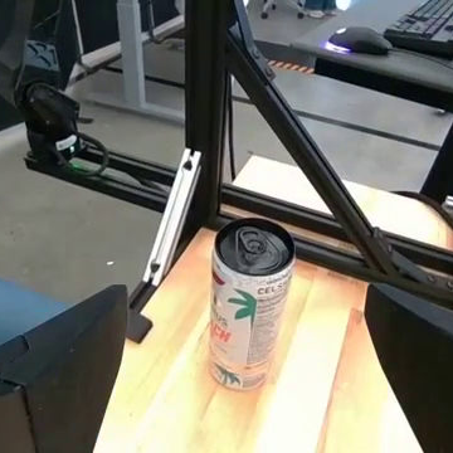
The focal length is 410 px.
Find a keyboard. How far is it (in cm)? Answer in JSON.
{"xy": [430, 32], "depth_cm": 83.6}
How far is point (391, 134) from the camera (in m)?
2.43
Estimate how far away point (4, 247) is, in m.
1.62
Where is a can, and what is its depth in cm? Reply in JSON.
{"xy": [254, 247], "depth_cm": 27.8}
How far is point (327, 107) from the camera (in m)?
2.66
